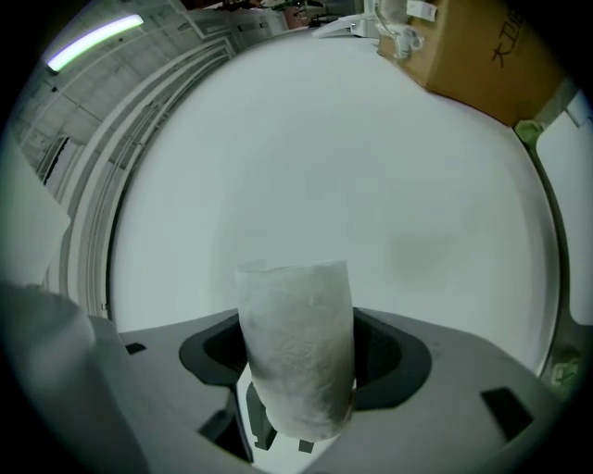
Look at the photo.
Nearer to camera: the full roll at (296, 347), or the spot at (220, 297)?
Going with the full roll at (296, 347).

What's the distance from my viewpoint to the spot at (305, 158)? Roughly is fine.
It's 27 cm away.

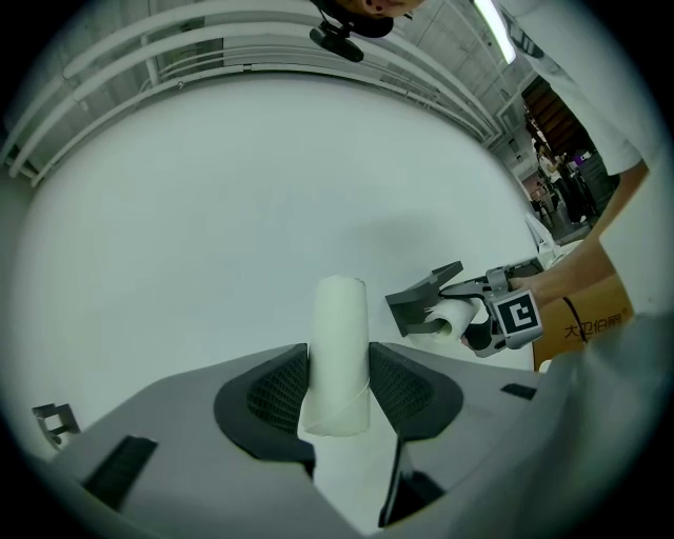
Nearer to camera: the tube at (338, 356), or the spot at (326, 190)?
Going with the tube at (338, 356).

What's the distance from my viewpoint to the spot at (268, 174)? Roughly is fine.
It's 38 cm away.

